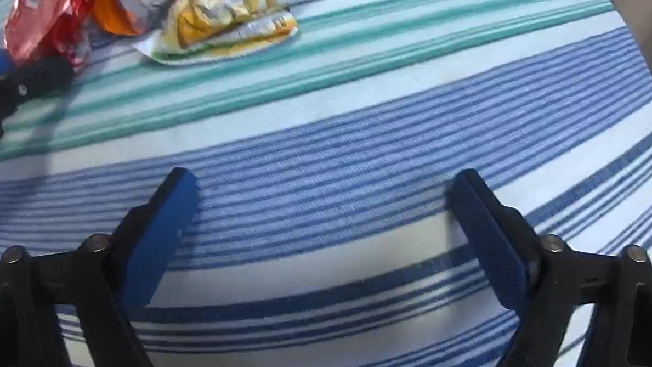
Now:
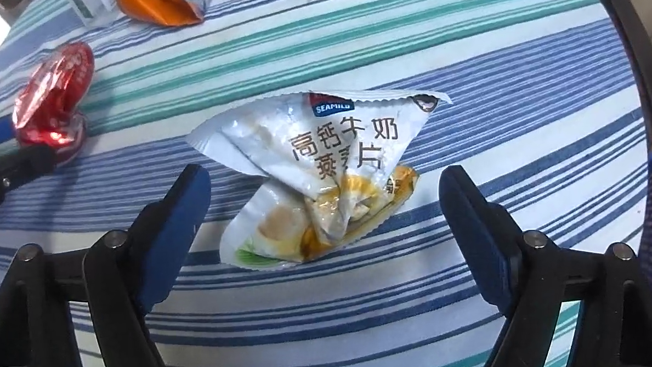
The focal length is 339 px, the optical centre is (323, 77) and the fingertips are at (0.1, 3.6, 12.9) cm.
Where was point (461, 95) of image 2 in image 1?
[484, 113]
